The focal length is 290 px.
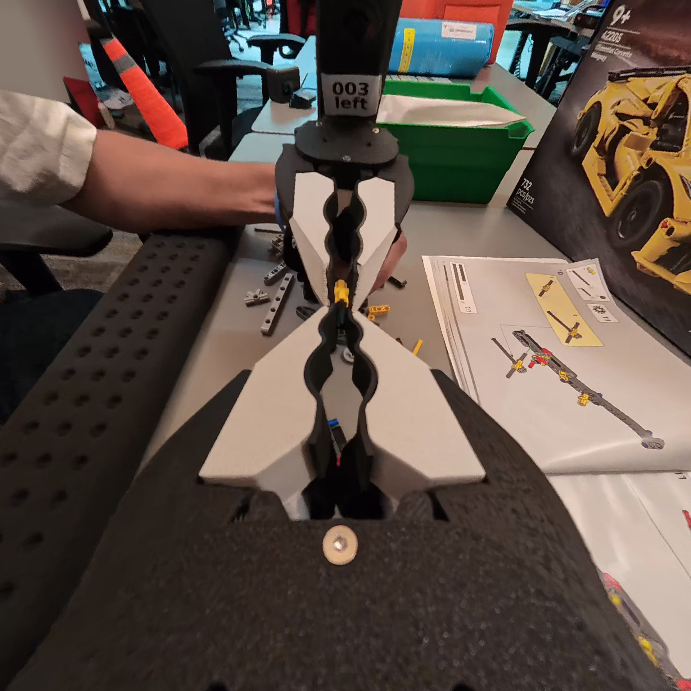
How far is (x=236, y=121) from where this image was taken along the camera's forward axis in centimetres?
120.2

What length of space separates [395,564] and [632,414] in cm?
27.9

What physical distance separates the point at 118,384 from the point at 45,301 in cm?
26.4

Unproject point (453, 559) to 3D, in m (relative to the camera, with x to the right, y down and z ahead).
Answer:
(0.018, 0.035, 0.048)

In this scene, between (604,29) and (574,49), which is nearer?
(604,29)

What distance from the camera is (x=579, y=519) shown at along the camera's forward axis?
195 mm

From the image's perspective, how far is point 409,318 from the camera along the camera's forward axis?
306mm

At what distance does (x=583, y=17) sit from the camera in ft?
6.666

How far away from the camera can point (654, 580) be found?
6.96 inches

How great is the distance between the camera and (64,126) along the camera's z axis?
27.8 centimetres

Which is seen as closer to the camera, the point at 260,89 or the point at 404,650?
the point at 404,650

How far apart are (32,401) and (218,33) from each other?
1581 millimetres

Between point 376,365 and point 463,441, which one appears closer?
point 463,441

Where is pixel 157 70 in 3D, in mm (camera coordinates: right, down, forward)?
(-1797, -2635, 2776)

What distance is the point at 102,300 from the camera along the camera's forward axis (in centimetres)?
27.5

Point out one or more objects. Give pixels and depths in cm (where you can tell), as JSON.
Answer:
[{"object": "open instruction manual", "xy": [560, 374], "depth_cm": 26.0}, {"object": "connector", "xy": [340, 291], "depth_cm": 15.4}, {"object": "green bin", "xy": [456, 157], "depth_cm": 39.9}, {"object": "thin dark axle", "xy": [340, 317]}]

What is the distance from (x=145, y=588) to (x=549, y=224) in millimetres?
510

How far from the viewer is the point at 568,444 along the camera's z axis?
214 millimetres
